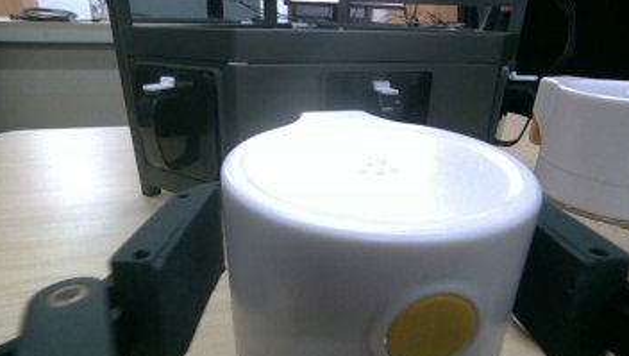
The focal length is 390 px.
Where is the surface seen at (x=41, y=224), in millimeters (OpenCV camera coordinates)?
(-192, 33, 269)

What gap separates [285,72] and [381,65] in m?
0.064

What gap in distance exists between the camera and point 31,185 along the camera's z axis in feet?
1.092

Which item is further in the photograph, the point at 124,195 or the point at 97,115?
the point at 97,115

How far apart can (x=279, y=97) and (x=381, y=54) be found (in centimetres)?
7.2

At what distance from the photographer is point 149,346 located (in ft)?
0.225

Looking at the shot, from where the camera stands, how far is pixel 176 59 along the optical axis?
241 mm

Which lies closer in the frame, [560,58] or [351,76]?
[351,76]

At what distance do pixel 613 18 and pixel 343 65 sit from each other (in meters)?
1.480

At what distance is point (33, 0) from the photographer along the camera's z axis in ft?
11.111

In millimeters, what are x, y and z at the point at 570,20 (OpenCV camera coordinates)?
(901, -553, 1362)

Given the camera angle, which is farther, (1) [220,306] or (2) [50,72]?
(2) [50,72]

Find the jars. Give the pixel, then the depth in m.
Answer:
(377, 253), 0.056 m

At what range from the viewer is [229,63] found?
219 millimetres

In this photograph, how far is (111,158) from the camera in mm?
406

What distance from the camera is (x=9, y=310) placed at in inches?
7.36

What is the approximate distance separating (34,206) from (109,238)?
92 millimetres

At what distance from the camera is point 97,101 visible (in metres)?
1.482
